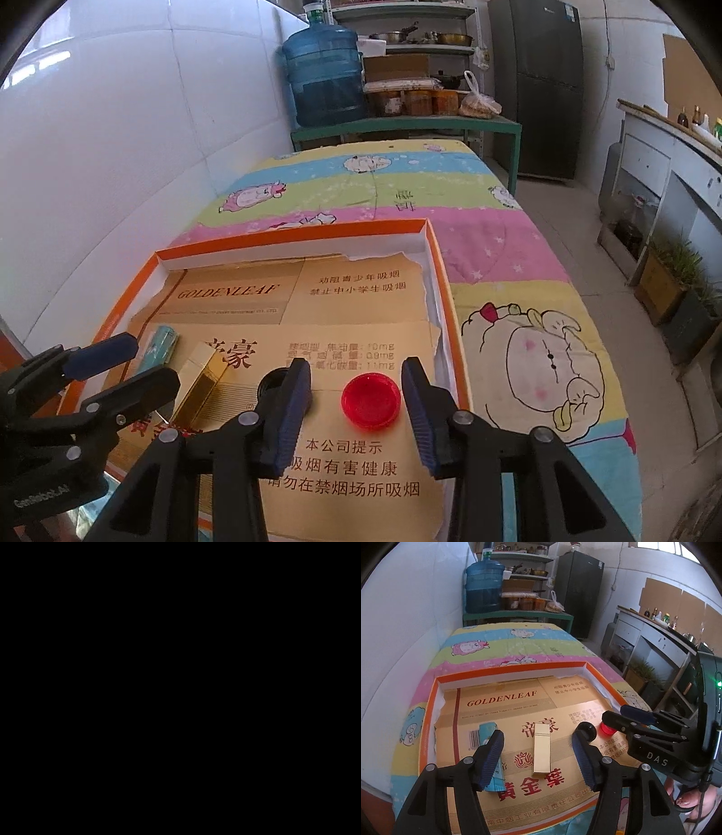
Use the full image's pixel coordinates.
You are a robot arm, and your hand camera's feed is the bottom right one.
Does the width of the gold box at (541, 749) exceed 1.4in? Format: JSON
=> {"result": false}
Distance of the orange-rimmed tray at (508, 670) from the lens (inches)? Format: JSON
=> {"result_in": 9.3}
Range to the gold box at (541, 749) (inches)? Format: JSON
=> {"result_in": 5.6}
